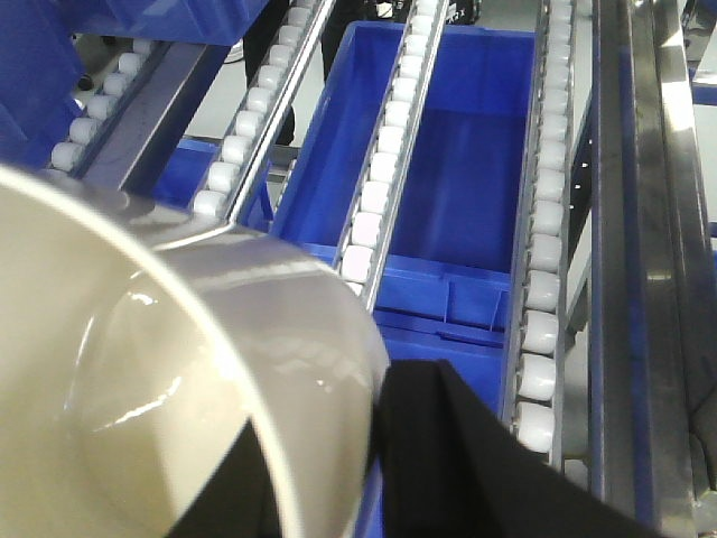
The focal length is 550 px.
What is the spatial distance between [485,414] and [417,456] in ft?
0.045

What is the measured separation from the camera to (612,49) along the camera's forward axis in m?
0.596

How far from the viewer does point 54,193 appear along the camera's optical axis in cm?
7.8

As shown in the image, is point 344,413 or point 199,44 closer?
point 344,413

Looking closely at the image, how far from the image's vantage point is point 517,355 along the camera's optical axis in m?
0.405

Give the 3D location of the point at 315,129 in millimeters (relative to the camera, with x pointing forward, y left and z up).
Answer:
(865, 67, 192)

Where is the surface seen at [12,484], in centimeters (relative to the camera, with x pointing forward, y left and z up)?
(13.3, 8.2, -5.6)

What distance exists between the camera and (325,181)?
0.892m

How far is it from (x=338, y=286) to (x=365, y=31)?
37.12 inches

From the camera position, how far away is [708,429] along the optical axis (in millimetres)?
320

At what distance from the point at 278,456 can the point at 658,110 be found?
0.546 meters

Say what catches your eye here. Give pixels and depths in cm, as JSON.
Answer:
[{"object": "white bin", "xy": [147, 371], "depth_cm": 15.3}]

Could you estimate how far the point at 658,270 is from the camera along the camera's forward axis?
41.1 cm

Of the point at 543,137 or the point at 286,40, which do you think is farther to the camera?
the point at 286,40

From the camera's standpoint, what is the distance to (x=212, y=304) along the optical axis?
0.071m

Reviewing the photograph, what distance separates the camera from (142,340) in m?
0.154

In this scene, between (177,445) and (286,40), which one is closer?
(177,445)

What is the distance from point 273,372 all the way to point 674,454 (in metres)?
0.339
